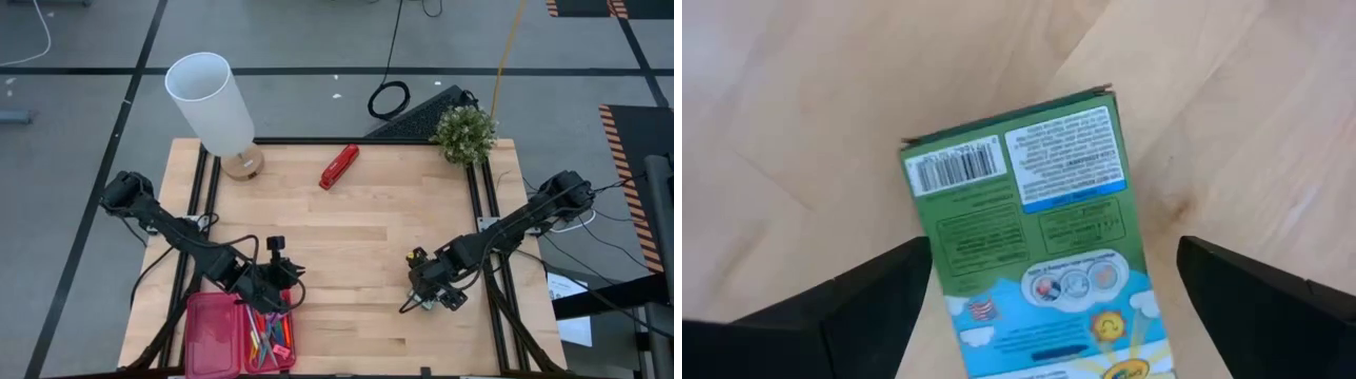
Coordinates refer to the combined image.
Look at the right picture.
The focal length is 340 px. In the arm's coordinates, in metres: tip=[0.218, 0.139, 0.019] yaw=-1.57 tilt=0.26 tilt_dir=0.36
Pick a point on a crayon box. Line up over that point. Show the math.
Crayon box: pixel (1034, 237)
Spot straight below the gripper: (1052, 248)
Gap right in the picture ≈ -0.006 m
Gap up in the picture ≈ 0.004 m
Picture right, in the arm's axes = (cos(yaw), sin(yaw)) = (cos(-1.57), sin(-1.57)) = (0.001, -1.000)
Picture up, in the arm's axes = (-sin(yaw), cos(yaw)) = (1.000, 0.001)
Move = gap right * picture right + gap up * picture up = -0.006 * (0.001, -1.000) + 0.004 * (1.000, 0.001) = (0.004, 0.006) m
Goal = tip + move = (0.218, 0.139) + (0.004, 0.006) = (0.222, 0.145) m
Distance to move = sqrt(0.004^2 + 0.006^2) = 0.007 m
Lined up already (within 0.02 m)? 0.007 < 0.02, so yes
